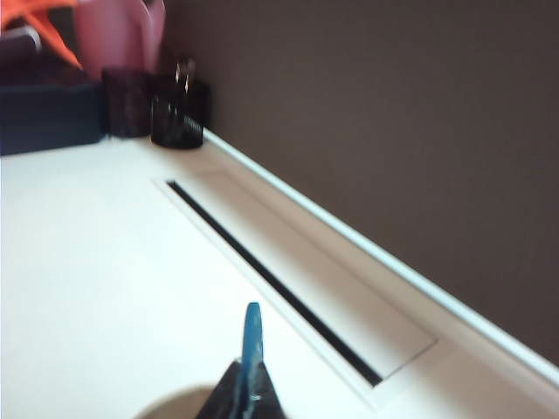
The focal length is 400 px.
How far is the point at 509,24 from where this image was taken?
0.958 ft

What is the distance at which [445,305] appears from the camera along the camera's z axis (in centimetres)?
40.0

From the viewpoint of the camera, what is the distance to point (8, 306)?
1.010 feet

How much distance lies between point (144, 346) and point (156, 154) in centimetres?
37.7

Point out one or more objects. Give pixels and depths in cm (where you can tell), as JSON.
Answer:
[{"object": "black mesh pen holder", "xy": [177, 113]}, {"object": "chip", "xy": [253, 340], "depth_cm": 10.2}]

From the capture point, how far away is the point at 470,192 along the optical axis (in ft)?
1.128

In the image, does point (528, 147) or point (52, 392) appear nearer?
point (52, 392)

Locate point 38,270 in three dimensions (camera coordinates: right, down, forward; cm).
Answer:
(-21.5, 5.4, 35.0)

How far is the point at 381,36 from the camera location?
0.375 m

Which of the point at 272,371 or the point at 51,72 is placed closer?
the point at 272,371

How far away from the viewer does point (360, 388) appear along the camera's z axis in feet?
0.974

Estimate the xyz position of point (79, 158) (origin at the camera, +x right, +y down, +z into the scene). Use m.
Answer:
(-0.285, -0.069, 0.556)

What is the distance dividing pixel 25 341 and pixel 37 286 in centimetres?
6.0

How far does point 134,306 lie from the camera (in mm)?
330

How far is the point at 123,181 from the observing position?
517 mm

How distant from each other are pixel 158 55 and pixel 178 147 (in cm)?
16.8

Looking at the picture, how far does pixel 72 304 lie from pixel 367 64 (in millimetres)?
343

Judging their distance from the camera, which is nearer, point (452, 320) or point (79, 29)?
point (452, 320)
